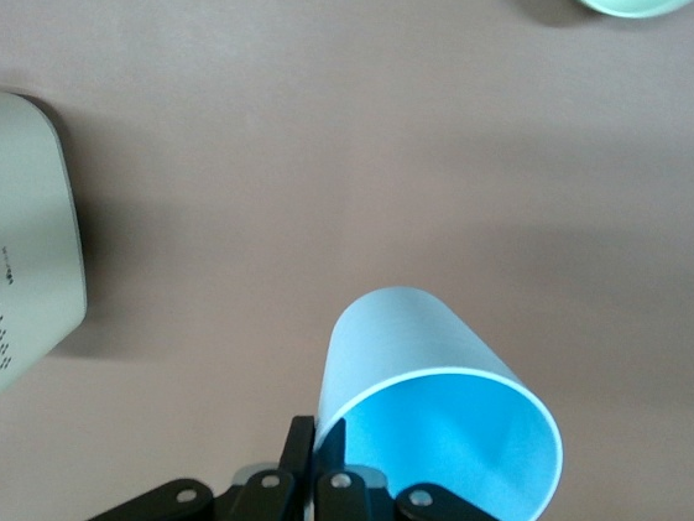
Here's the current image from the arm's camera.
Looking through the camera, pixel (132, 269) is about 20 inches away.
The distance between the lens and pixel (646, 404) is 22 inches.
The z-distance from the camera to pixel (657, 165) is 18 inches.
